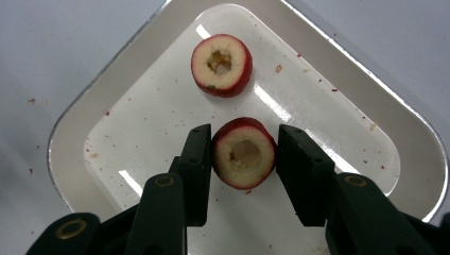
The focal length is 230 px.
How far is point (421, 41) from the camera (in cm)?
10.8
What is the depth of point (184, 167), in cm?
6.9
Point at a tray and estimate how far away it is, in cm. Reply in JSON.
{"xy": [124, 125], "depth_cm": 13.5}
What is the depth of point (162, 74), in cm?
13.3
